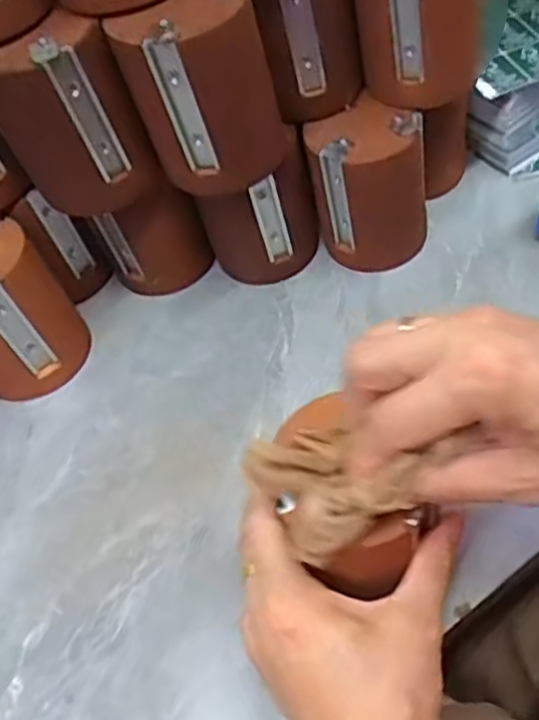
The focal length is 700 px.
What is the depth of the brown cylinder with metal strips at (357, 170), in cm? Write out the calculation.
Edges: (364, 91), (373, 272)
True size ≈ 12.8 cm
Size in pixels = √((373 − 364)² + (272 − 91)²) = 181 px
Depth = focal length × true size ÷ size in pixels = 700 × 12.8 ÷ 181 = 49.5 cm
